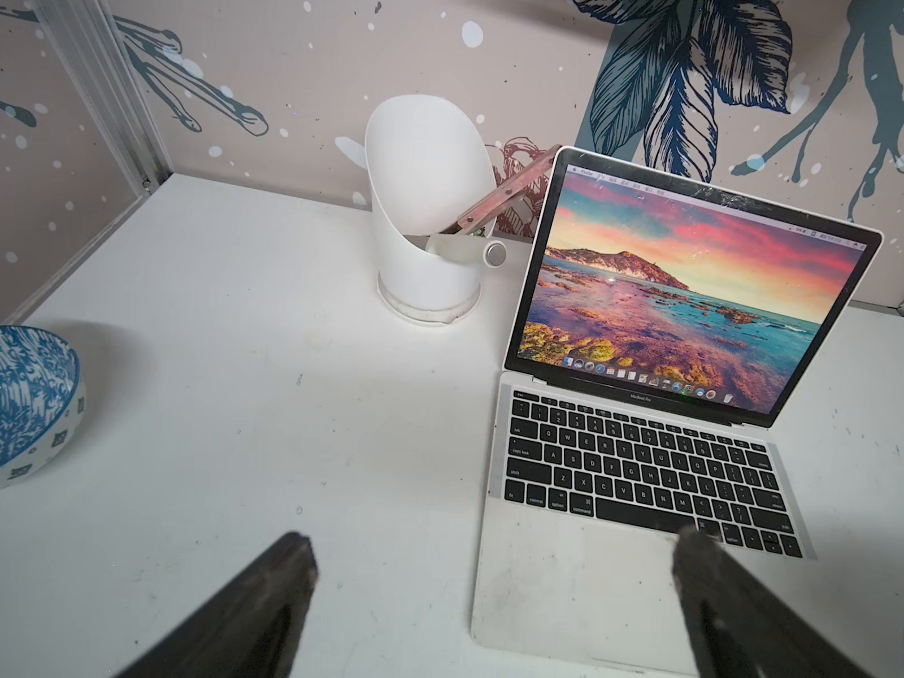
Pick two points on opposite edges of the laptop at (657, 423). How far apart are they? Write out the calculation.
Actual span: about 31.0 cm
Edges: (498, 390), (777, 448)
Apparent span = sqrt((777 - 498)^2 + (448 - 390)^2) = 285 px
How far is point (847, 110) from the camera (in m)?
0.455
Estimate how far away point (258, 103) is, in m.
0.466
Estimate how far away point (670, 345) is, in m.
0.380
